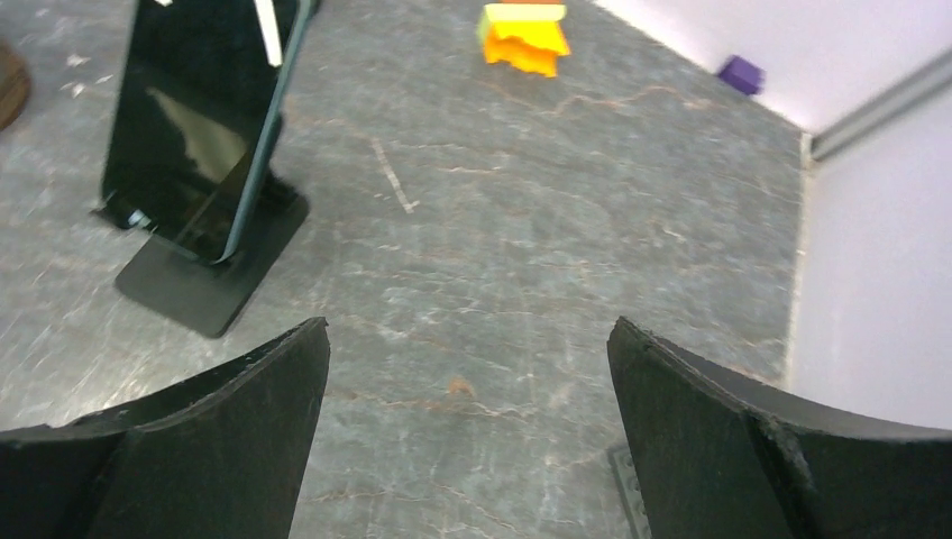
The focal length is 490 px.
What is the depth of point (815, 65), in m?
0.513
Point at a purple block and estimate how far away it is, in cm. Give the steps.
Location: (742, 73)
Opposite edges: (725, 65), (760, 87)
Size in the image = √((760 − 725)² + (87 − 65)²) = 41 px
True size ≈ 4.6 cm
Distance from the camera = focal length × true size / size in the image = 490 × 4.6 / 41 = 55.0 cm
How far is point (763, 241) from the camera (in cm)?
46.6
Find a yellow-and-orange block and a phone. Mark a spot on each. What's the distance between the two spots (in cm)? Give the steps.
Yellow-and-orange block: at (520, 30), depth ≈ 42.8 cm
Phone: at (212, 47), depth ≈ 21.2 cm
Difference across the image ≈ 19.3 cm
Depth difference = 42.8 − 21.2 = 21.6 cm
Distance = √(difference across the image² + depth difference²) = √(19.3² + 21.6²) = 29.0 cm
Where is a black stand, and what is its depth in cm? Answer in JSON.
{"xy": [197, 292], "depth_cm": 30.3}
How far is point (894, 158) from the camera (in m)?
0.466
